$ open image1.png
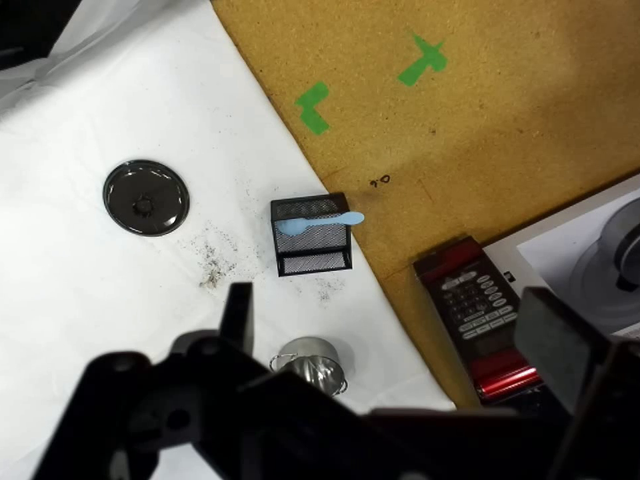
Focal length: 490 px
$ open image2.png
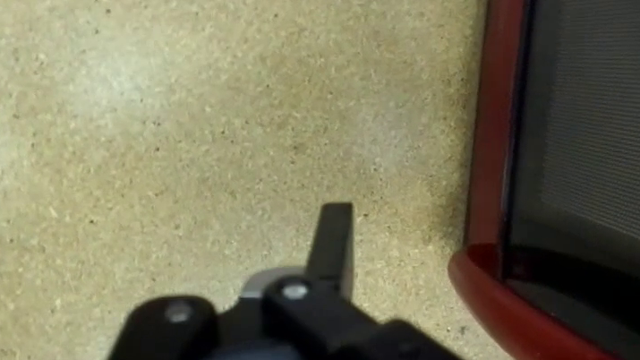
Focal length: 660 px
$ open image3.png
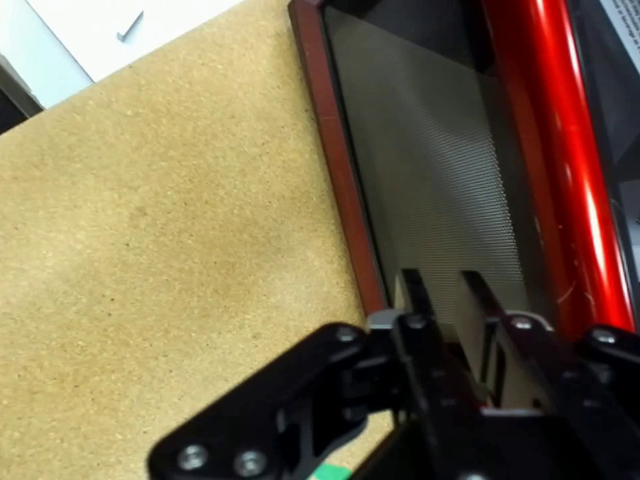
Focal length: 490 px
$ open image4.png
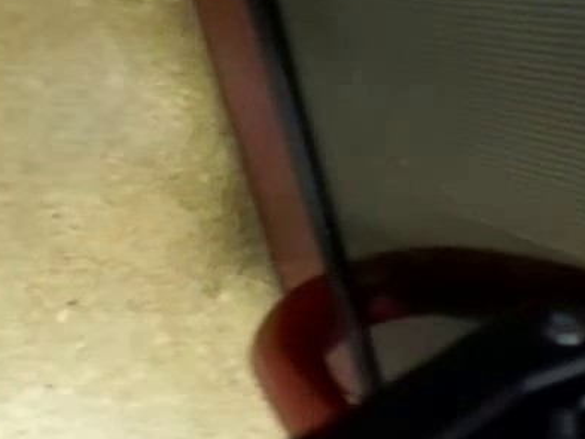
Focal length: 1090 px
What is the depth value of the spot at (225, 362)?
The spot at (225, 362) appears at a camera distance of 41.6 centimeters.

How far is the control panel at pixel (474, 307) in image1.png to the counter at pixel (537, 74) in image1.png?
The segment joining the control panel at pixel (474, 307) in image1.png and the counter at pixel (537, 74) in image1.png has a length of 33.0 centimeters.

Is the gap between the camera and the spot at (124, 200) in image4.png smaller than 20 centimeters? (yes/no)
No.

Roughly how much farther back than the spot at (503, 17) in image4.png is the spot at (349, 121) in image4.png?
The spot at (349, 121) in image4.png is more remote from the camera than the spot at (503, 17) in image4.png by 7.8 centimeters.

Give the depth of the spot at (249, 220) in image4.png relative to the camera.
From where the picture was taken, the spot at (249, 220) in image4.png is about 40.7 centimeters away.

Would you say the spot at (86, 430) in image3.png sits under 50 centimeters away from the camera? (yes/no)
Yes.

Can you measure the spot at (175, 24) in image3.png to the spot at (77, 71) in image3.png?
The 3D distance between the spot at (175, 24) in image3.png and the spot at (77, 71) in image3.png comes to 14.9 centimeters.

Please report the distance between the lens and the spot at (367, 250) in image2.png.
The range from the camera to the spot at (367, 250) in image2.png is 43.2 centimeters.

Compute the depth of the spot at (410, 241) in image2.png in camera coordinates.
The photo places the spot at (410, 241) in image2.png at a depth of 43.9 centimeters.

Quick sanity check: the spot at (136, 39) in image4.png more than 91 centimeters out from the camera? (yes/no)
No.

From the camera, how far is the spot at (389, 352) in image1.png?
Relative to the camera, the spot at (389, 352) in image1.png sits at a depth of 92.5 centimeters.

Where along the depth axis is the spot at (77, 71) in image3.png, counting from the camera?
The distance between the camera and the spot at (77, 71) in image3.png comes out to 70.4 centimeters.

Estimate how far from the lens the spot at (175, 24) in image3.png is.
In camera coordinates, the spot at (175, 24) in image3.png has a depth of 70.1 centimeters.

